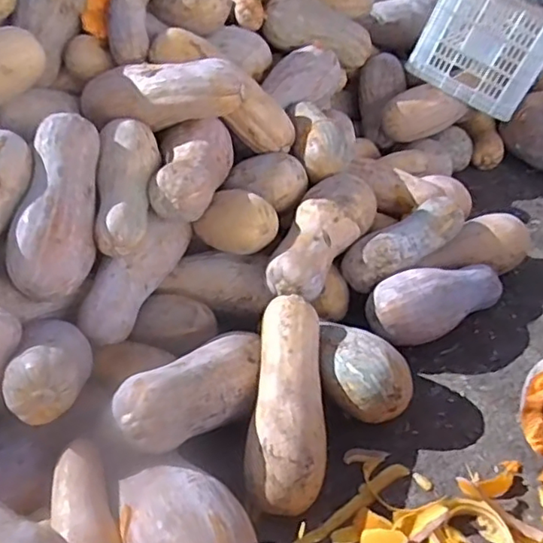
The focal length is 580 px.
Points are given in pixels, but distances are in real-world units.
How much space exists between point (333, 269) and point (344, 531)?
23.53 inches

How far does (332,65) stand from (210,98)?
1.794ft

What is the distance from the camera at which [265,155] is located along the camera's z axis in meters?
1.470

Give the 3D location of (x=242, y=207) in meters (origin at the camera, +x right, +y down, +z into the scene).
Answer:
(-0.064, -0.141, 1.293)

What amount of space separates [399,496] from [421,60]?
130.0 cm

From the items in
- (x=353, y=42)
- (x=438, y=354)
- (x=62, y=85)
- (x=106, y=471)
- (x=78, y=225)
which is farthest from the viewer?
(x=353, y=42)

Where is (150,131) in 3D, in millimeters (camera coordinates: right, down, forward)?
(-285, -329, 1388)

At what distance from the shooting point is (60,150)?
1.216 m

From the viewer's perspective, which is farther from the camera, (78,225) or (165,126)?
(165,126)

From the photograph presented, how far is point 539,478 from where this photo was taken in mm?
1035

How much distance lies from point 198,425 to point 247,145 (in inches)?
31.27

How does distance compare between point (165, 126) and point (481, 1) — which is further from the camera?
point (481, 1)

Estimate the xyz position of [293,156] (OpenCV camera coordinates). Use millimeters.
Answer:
(57, -295, 1511)

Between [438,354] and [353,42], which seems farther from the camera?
[353,42]

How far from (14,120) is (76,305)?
49.3cm

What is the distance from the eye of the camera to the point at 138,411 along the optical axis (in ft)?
3.107

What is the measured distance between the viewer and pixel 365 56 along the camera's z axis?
1.904 meters

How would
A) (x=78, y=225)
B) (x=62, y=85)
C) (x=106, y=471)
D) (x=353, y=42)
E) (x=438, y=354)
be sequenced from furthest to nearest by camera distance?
(x=353, y=42) > (x=62, y=85) > (x=438, y=354) > (x=78, y=225) > (x=106, y=471)

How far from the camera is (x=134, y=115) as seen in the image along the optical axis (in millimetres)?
1410

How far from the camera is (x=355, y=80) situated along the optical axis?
1981 millimetres

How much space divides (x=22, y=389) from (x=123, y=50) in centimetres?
92.8

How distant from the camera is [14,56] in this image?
1322 millimetres

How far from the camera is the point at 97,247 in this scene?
3.977ft
